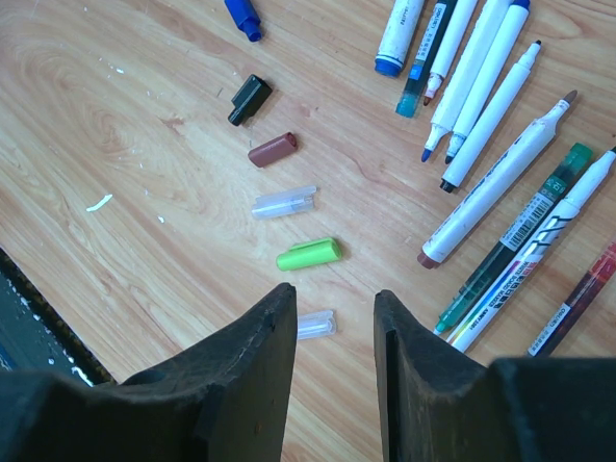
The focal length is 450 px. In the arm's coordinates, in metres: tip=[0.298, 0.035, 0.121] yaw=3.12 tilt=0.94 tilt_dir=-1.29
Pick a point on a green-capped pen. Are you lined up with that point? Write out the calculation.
Green-capped pen: pixel (568, 170)
Going straight down, the gripper lands at: (417, 276)
Gap right in the image: about 0.076 m
Gap up in the image: about 0.052 m
Image right, in the arm's axes = (cos(yaw), sin(yaw)) = (cos(3.12), sin(3.12)) = (-1.000, 0.022)
Image up, in the arm's axes = (-sin(yaw), cos(yaw)) = (-0.022, -1.000)
Move = gap right * image right + gap up * image up = 0.076 * (-1.000, 0.022) + 0.052 * (-0.022, -1.000) = (-0.077, -0.050) m
Goal = tip + move = (0.298, 0.035) + (-0.077, -0.050) = (0.221, -0.015) m
Length of the move = sqrt((-0.077)^2 + (-0.050)^2) = 0.092 m
Lined up (within 0.02 m)? 0.092 >= 0.02, so no
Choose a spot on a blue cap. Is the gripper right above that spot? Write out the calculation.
Blue cap: pixel (387, 68)
Going straight down, the gripper lands at: (417, 276)
Gap right in the image: about -0.012 m
Gap up in the image: about 0.114 m
Image right, in the arm's axes = (cos(yaw), sin(yaw)) = (cos(3.12), sin(3.12)) = (-1.000, 0.022)
Image up, in the arm's axes = (-sin(yaw), cos(yaw)) = (-0.022, -1.000)
Move = gap right * image right + gap up * image up = -0.012 * (-1.000, 0.022) + 0.114 * (-0.022, -1.000) = (0.009, -0.114) m
Goal = tip + move = (0.298, 0.035) + (0.009, -0.114) = (0.307, -0.079) m
Length of the move = sqrt(0.009^2 + (-0.114)^2) = 0.114 m
Lined up (within 0.02 m)? 0.114 >= 0.02, so no
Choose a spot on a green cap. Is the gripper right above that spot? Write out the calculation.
Green cap: pixel (321, 251)
Going straight down, the gripper lands at: (417, 276)
Gap right in the image: about -0.055 m
Gap up in the image: about 0.014 m
Image right, in the arm's axes = (cos(yaw), sin(yaw)) = (cos(3.12), sin(3.12)) = (-1.000, 0.022)
Image up, in the arm's axes = (-sin(yaw), cos(yaw)) = (-0.022, -1.000)
Move = gap right * image right + gap up * image up = -0.055 * (-1.000, 0.022) + 0.014 * (-0.022, -1.000) = (0.055, -0.015) m
Goal = tip + move = (0.298, 0.035) + (0.055, -0.015) = (0.353, 0.020) m
Length of the move = sqrt(0.055^2 + (-0.015)^2) = 0.057 m
Lined up (within 0.02 m)? 0.057 >= 0.02, so no
